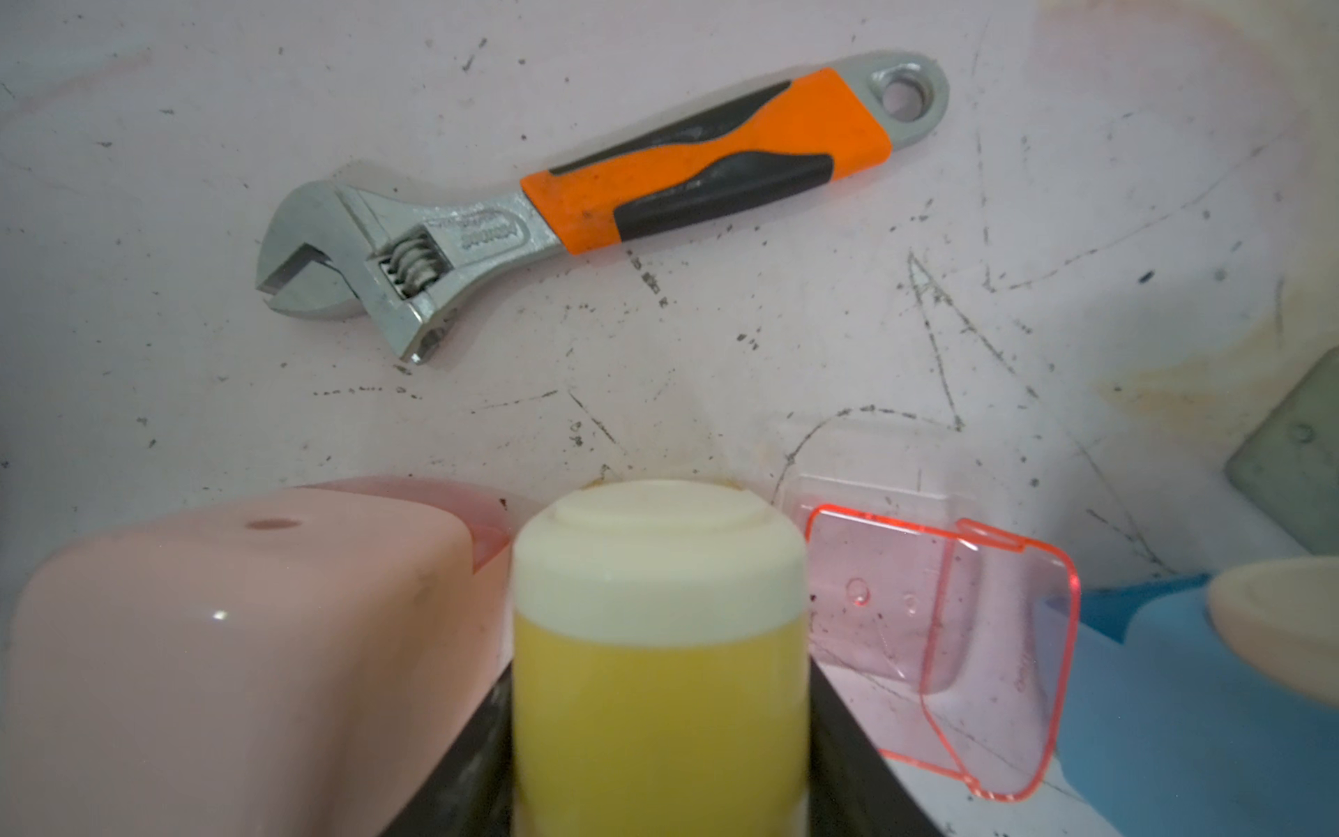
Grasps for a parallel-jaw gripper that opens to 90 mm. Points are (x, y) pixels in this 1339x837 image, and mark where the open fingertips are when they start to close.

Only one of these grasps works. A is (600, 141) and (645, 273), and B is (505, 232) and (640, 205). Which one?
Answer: A

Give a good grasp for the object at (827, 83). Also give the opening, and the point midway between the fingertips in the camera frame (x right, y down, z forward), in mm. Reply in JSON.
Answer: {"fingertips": [[584, 131], [619, 291]], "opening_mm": 46, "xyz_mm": [-18, -55, 140]}

